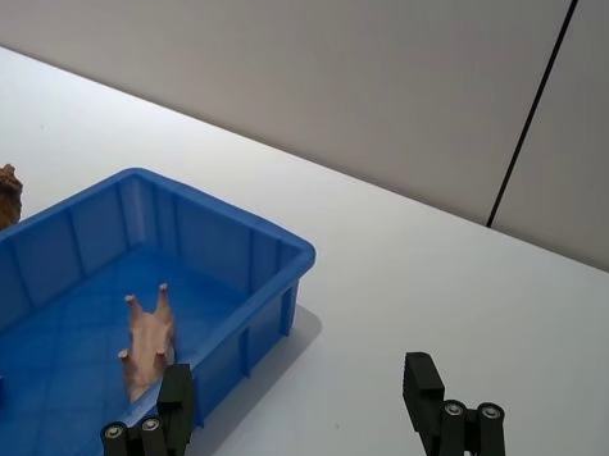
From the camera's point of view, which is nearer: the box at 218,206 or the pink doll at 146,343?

The pink doll is closest.

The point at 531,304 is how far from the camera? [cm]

43.0 centimetres or so.

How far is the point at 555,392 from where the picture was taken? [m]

I'd say 0.359 metres.

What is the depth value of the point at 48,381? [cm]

The camera is 31.4 centimetres from the point at 48,381.

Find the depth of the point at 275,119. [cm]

Roughly 60.7 centimetres.

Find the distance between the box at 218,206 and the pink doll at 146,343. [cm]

Looks like 11.4 centimetres.

